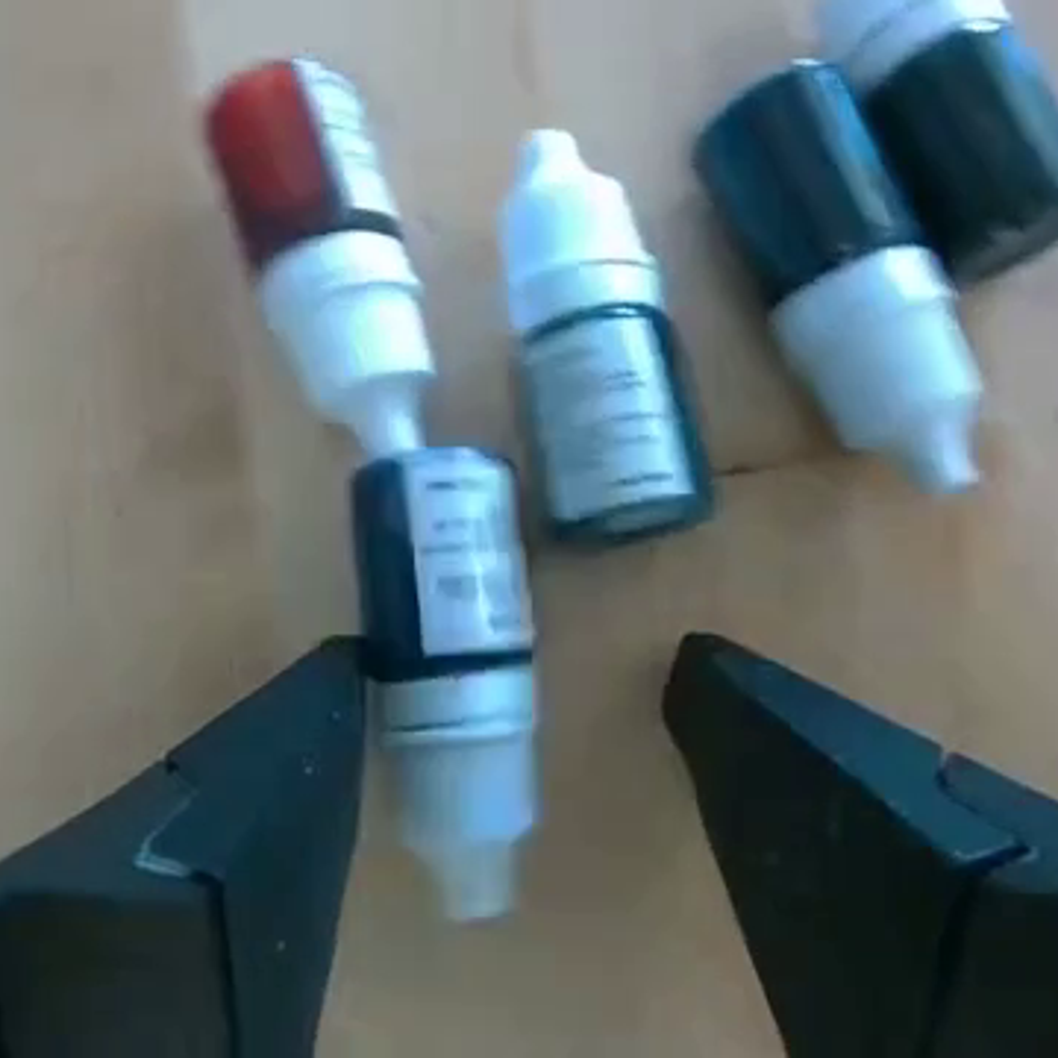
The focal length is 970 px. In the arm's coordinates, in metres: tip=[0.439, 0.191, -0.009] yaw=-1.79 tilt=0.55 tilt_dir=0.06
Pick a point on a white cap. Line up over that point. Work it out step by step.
White cap: pixel (465, 783)
Where the gripper would land: (550, 689)
Error right in the image: about -0.007 m
Error up in the image: about -0.010 m
Image right, in the arm's axes = (cos(yaw), sin(yaw)) = (cos(-1.79), sin(-1.79)) = (-0.217, -0.976)
Image up, in the arm's axes = (-sin(yaw), cos(yaw)) = (0.976, -0.217)
Move = error right * image right + error up * image up = -0.007 * (-0.217, -0.976) + (-0.010) * (0.976, -0.217) = (-0.008, 0.009) m
New position = tip + move = (0.439, 0.191) + (-0.008, 0.009) = (0.431, 0.200) m
Length of the move = sqrt((-0.008)^2 + 0.009^2) = 0.012 m
Lined up to begin with (within 0.02 m)? 0.012 < 0.02, so yes
